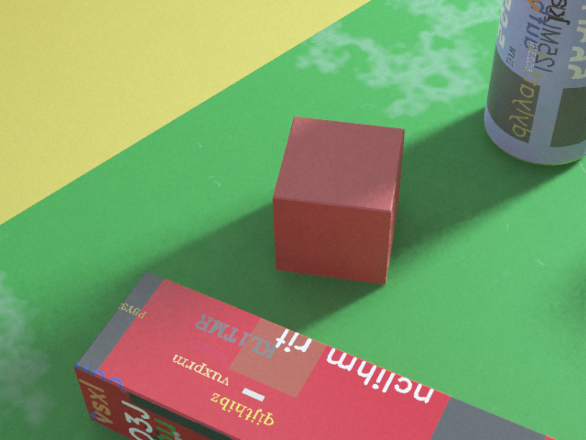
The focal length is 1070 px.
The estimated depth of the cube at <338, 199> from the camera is 411 millimetres.
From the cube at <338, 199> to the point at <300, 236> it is 26 millimetres.
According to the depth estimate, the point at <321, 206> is 412 millimetres from the camera.
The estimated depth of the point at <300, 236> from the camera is 427 millimetres.
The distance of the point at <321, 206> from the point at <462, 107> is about 130 millimetres.
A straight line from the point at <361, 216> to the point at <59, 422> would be 138 millimetres long.
